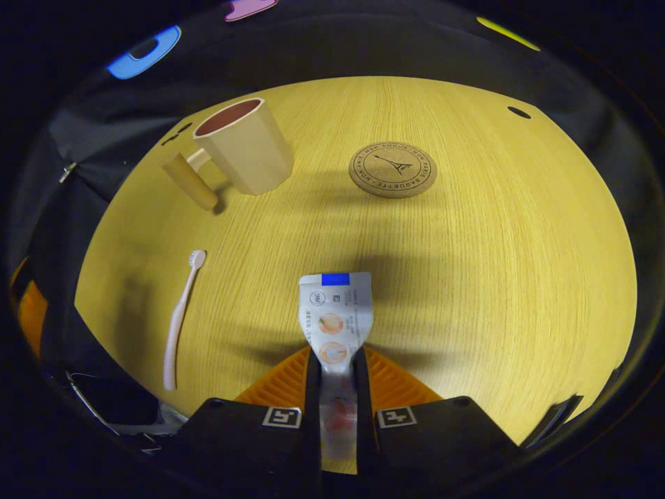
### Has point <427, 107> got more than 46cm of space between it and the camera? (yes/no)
No

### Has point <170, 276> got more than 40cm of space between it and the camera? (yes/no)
No

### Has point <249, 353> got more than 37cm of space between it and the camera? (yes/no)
No

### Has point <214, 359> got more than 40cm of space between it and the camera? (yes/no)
No

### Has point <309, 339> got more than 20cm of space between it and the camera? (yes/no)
No

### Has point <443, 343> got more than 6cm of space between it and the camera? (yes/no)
Yes

